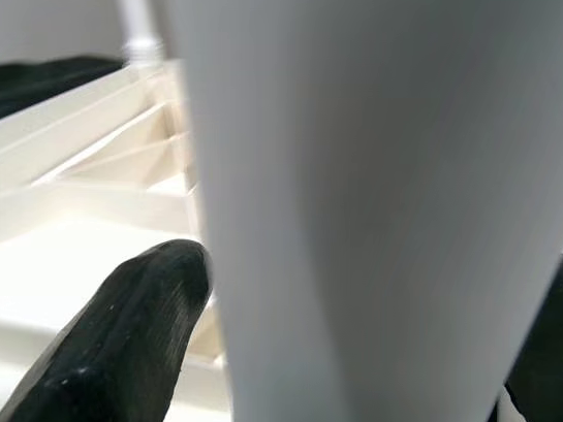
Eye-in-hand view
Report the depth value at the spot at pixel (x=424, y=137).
I'd say 4.3 cm.
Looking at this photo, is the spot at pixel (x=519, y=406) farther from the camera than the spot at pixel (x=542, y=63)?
yes
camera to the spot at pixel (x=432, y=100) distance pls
Depth: 4.1 cm.
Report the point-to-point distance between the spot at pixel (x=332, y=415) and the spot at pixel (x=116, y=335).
Straight line: 3.3 cm.
